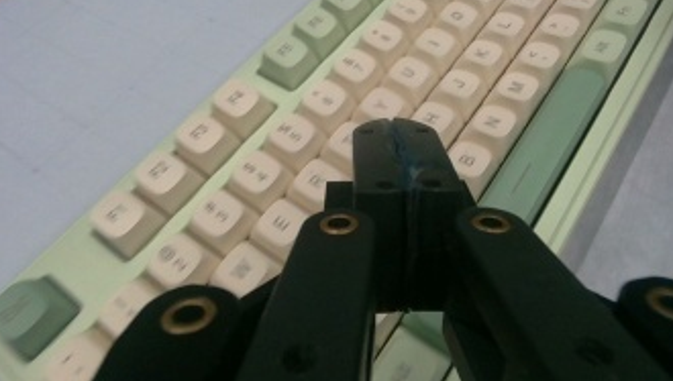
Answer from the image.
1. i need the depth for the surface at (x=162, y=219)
153 mm
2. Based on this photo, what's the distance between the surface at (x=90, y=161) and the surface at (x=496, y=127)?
183 mm
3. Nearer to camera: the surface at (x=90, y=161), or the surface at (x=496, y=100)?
the surface at (x=496, y=100)
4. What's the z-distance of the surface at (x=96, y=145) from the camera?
220 mm
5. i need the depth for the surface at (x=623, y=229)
152 mm
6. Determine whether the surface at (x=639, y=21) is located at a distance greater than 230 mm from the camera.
no
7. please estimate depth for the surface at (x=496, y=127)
149 mm
